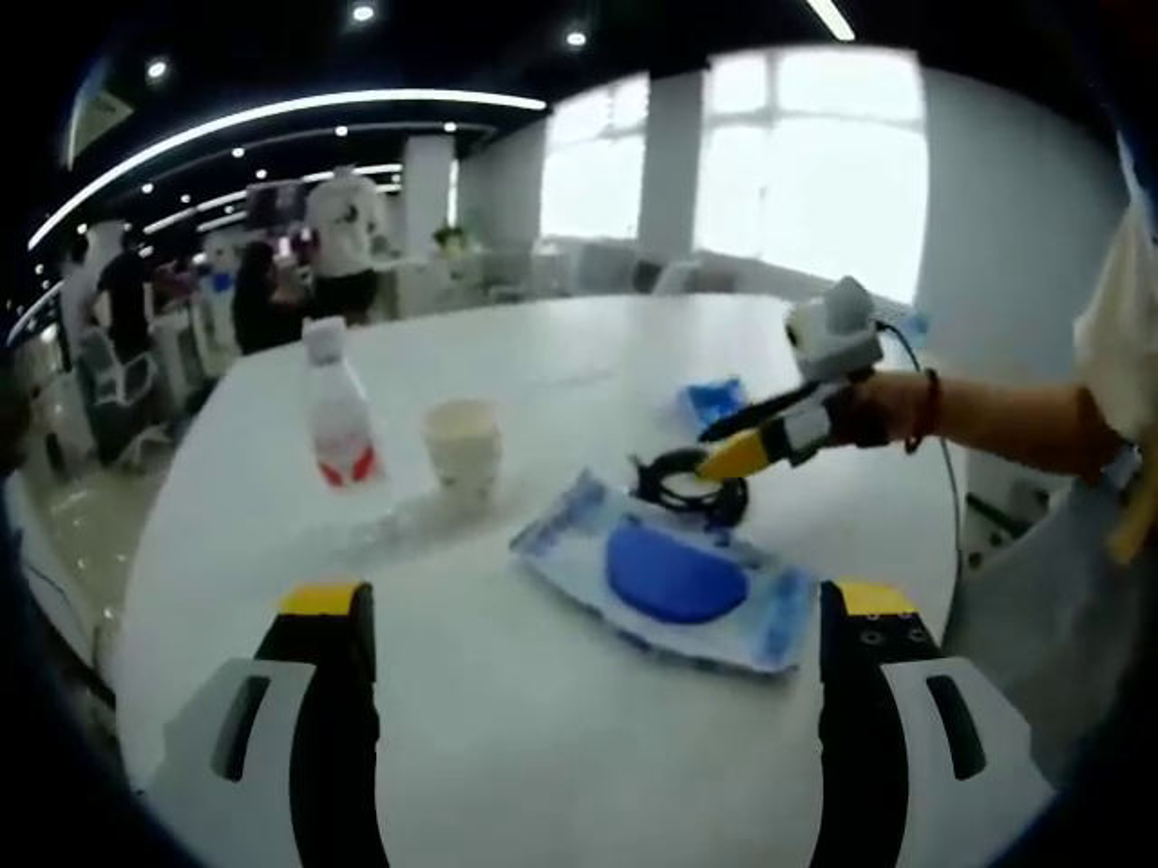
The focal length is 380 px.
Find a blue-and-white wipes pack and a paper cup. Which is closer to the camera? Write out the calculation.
Blue-and-white wipes pack: pixel (757, 641), depth ≈ 20.1 cm
Paper cup: pixel (460, 429), depth ≈ 29.9 cm
Depths: 20.1 < 29.9
Answer: blue-and-white wipes pack
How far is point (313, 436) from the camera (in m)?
0.209
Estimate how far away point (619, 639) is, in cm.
21.6
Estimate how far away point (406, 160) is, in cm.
395.8
